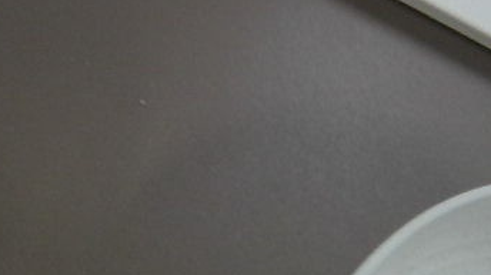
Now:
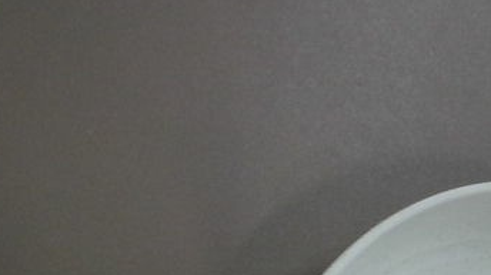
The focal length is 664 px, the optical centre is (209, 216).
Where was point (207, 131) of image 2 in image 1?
out of view
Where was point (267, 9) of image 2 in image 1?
[222, 173]
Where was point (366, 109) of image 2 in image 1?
[304, 261]
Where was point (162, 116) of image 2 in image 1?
out of view
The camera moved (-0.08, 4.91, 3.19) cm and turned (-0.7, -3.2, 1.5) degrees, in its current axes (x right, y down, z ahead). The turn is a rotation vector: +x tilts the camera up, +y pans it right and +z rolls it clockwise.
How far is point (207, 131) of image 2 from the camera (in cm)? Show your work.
Match in image 1: out of view, so can't triangulate
Depth by eye ~ 20.5 cm
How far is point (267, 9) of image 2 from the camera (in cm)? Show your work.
Match in image 1: (222, 173)
Lens distortion: small
With the camera's turn undone = (222, 173) rotated by (0.7, 3.2, -1.5) degrees = (258, 164)
Shift in y = 164 - 9 = 155 px
Pixels from centre = 164 - 216 = -52 px
Depth = (focal length * move down - pixels from centre * move ahead) / shift = (664 * 4.91 - (-52) * 3.19) / 155 = (3260.24 - (-165.88)) / 155 = 3426.12 / 155 = 22.1 cm
